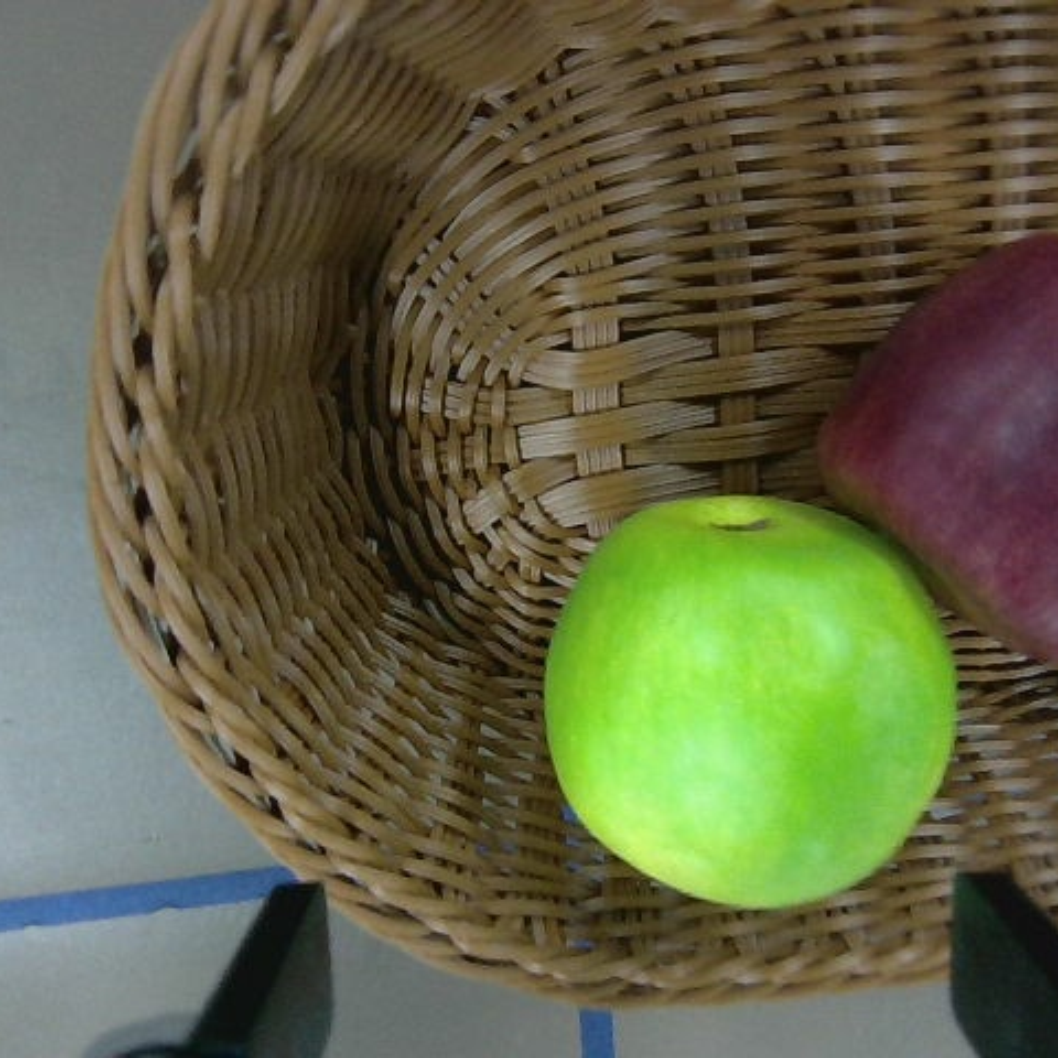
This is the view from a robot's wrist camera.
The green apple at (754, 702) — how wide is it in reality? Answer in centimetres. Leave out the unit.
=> 7.8
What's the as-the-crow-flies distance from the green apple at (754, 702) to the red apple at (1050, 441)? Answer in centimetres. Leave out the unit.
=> 6.8
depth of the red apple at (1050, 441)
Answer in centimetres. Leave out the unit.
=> 17.7
